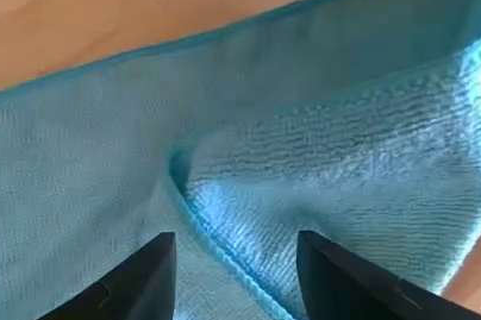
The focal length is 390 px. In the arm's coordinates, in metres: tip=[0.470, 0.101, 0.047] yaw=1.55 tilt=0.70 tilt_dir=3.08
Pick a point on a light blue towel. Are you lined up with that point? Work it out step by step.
Light blue towel: pixel (91, 140)
Going straight down, the gripper lands at: (222, 270)
Error right in the image ~ -0.059 m
Error up in the image ~ 0.058 m
Image right, in the arm's axes = (cos(yaw), sin(yaw)) = (cos(1.55), sin(1.55)) = (0.021, 1.000)
Image up, in the arm's axes = (-sin(yaw), cos(yaw)) = (-1.000, 0.021)
Move = error right * image right + error up * image up = -0.059 * (0.021, 1.000) + 0.058 * (-1.000, 0.021) = (-0.059, -0.058) m
Goal = tip + move = (0.470, 0.101) + (-0.059, -0.058) = (0.411, 0.043) m
Distance to move = sqrt((-0.059)**2 + (-0.058)**2) = 0.083 m
Lined up (within 0.02 m)? 0.083 >= 0.02, so no
